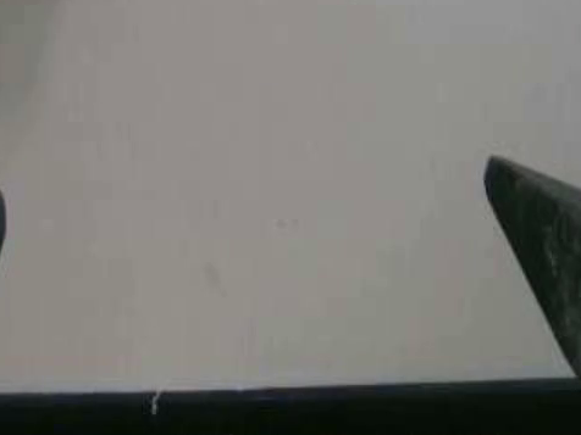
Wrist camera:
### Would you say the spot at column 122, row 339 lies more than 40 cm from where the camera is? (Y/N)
Y

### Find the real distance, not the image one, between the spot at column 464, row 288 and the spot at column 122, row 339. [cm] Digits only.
35.8

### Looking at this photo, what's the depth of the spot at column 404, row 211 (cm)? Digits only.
60.6

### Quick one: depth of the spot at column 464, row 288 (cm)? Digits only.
66.2

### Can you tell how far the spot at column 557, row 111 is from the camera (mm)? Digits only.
590

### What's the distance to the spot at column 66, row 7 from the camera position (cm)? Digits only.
45.2

